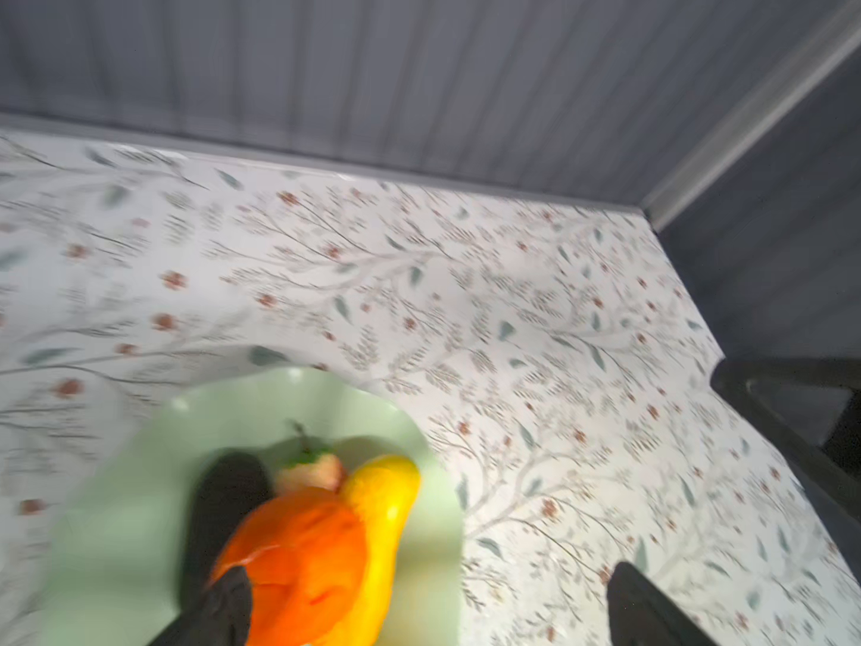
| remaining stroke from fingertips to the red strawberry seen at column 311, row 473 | 146 millimetres. |
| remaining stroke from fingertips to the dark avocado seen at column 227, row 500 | 121 millimetres. |
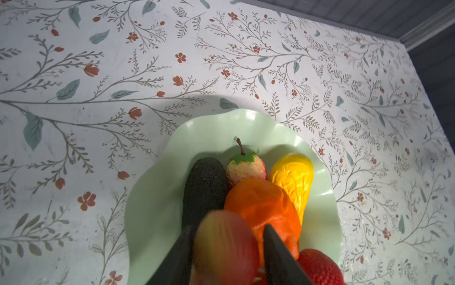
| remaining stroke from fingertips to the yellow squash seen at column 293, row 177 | 77 millimetres. |
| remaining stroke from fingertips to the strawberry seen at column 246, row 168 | 86 millimetres. |
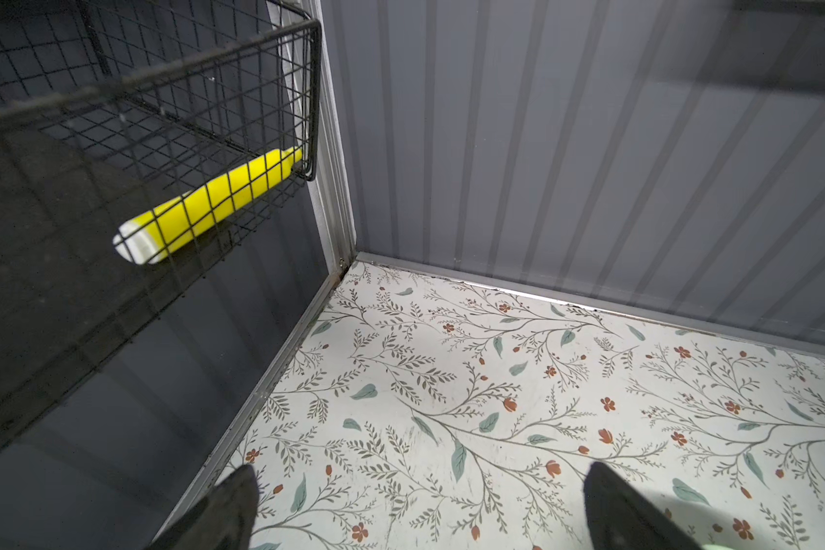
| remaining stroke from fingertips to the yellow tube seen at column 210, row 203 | 81 millimetres. |
